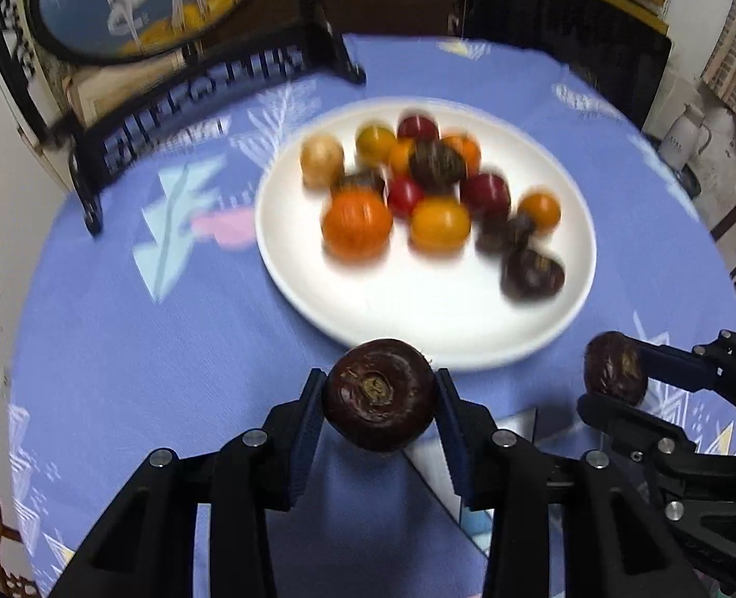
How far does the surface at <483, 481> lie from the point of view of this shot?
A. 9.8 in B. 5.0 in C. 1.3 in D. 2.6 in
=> D.
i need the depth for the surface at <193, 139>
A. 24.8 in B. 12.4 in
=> B.
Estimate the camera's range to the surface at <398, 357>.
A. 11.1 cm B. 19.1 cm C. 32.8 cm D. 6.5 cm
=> A.
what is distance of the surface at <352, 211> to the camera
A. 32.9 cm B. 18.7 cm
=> B.
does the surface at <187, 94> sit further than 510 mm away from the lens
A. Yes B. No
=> B.
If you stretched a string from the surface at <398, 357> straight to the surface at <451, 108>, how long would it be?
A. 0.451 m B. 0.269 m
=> B.
